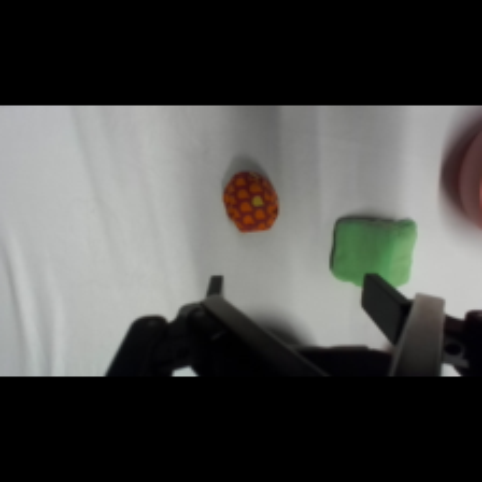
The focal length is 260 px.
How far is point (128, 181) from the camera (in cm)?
31.8
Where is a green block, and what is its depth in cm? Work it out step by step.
Pixel: (362, 246)
Edge pixels: (334, 252), (412, 252)
Apparent span = 412 - 334 = 78 px
Real span ≈ 9.2 cm
Distance from the camera = focal length * real span / apparent span = 260 * 9.2 / 78 = 30.7 cm
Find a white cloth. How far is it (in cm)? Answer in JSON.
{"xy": [110, 218], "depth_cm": 33.0}
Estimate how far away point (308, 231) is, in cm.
33.6
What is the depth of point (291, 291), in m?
0.360
